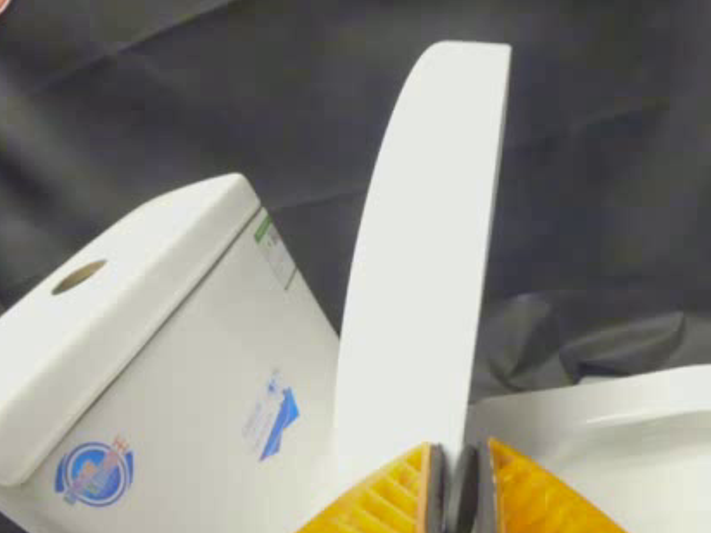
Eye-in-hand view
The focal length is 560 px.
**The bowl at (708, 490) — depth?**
About 426 mm.

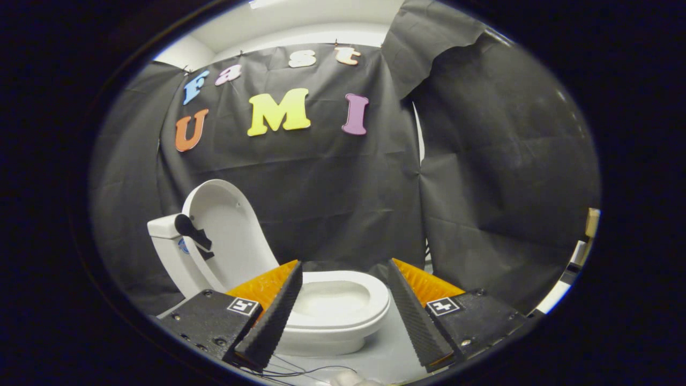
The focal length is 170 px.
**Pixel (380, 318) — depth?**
About 330 mm.

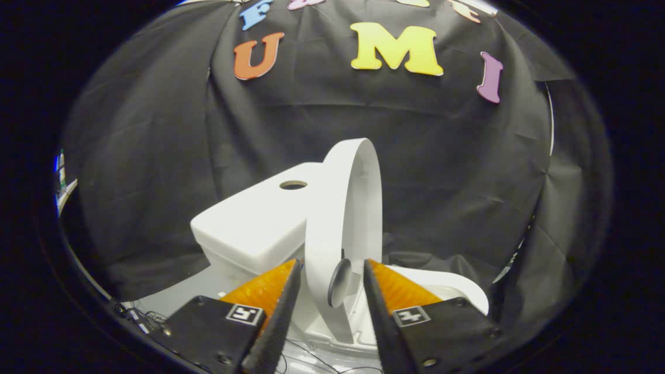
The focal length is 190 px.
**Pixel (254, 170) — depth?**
About 1038 mm.

